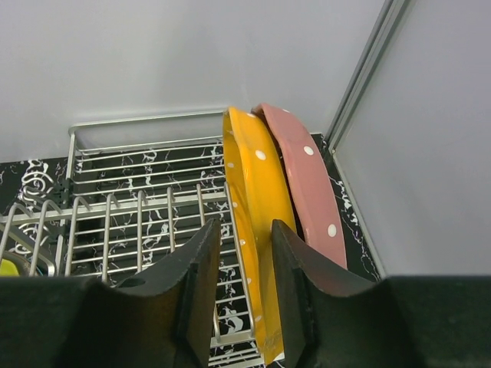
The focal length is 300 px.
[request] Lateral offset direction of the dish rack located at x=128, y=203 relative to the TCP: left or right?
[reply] left
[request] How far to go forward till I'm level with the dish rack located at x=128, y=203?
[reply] 4.6 inches
